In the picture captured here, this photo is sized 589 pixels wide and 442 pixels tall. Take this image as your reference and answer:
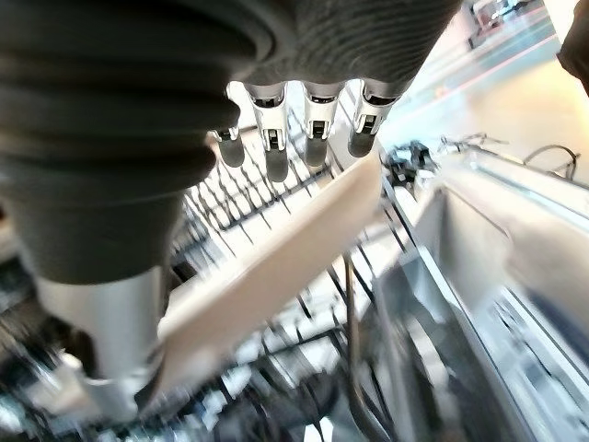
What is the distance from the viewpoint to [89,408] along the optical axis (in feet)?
0.50

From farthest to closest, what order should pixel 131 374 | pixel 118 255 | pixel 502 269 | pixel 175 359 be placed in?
pixel 502 269 → pixel 175 359 → pixel 131 374 → pixel 118 255

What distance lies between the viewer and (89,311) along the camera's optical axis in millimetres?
82

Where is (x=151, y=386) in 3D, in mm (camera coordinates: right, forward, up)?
(-61, 137, -71)

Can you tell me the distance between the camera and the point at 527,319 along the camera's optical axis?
194mm

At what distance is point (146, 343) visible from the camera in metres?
0.10

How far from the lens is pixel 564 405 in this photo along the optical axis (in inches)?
6.21

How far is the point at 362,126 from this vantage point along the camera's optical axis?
0.16m

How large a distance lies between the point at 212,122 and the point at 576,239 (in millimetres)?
243

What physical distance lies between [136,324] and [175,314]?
0.06m

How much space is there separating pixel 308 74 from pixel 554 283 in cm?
21.7

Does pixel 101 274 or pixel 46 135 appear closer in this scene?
pixel 46 135

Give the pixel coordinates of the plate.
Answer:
(276, 268)

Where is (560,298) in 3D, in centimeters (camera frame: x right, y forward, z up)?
(17.6, 18.2, -4.0)

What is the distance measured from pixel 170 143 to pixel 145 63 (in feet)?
0.05

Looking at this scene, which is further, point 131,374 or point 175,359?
point 175,359

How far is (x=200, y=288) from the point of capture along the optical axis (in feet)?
0.53

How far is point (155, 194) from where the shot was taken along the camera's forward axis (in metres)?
0.07
